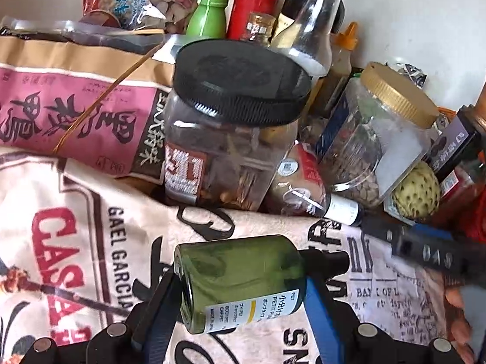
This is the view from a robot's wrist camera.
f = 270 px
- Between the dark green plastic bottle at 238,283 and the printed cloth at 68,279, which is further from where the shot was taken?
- Farther: the printed cloth
